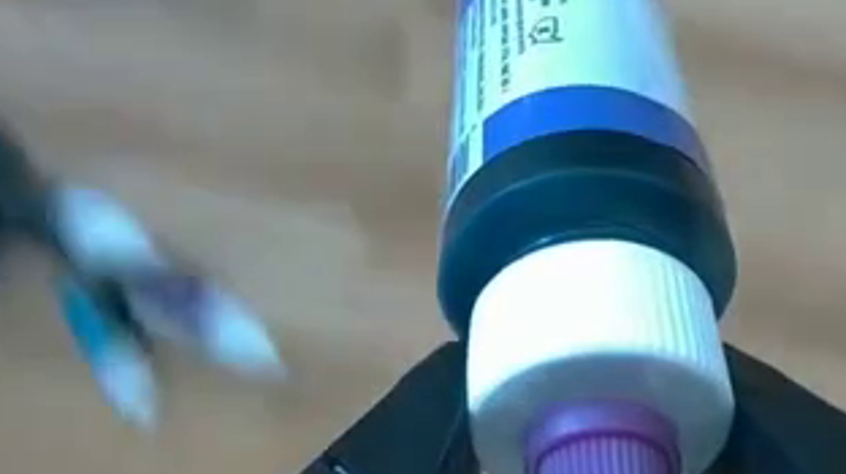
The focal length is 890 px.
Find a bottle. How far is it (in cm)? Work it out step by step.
Location: (587, 247)
Edges: (443, 310), (722, 310)
Span in the image = 722 - 443 = 279 px
Physical span ≈ 3.0 cm
Distance = focal length * physical span / span in the image = 890 * 3.0 / 279 = 9.6 cm
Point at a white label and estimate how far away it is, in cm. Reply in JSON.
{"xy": [562, 23], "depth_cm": 11.2}
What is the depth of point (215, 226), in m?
0.287
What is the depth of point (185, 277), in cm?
28.4
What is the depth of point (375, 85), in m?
0.281
